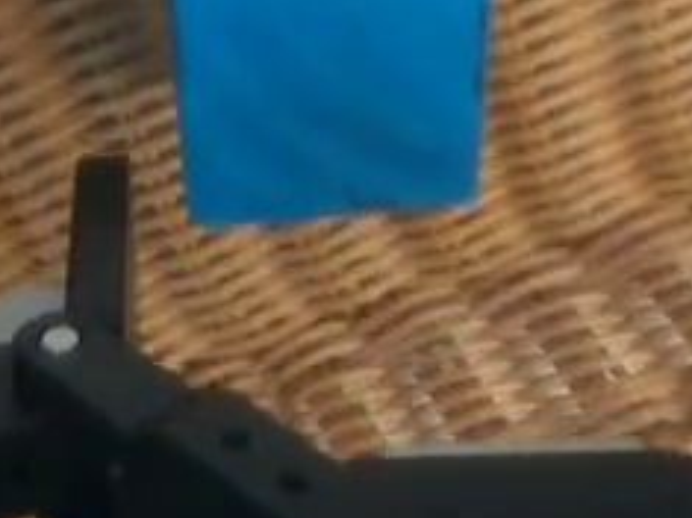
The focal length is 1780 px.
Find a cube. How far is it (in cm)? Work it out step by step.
Position in the image: (331, 22)
Edges: (173, 32), (493, 9)
Apparent size = √((493 - 173)² + (32 - 9)²) = 321 px
Real size ≈ 5.0 cm
Distance = focal length · real size / apparent size = 1780 · 5.0 / 321 = 27.7 cm
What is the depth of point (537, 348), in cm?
36.6
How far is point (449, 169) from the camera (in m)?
0.295
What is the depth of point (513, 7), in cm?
33.7
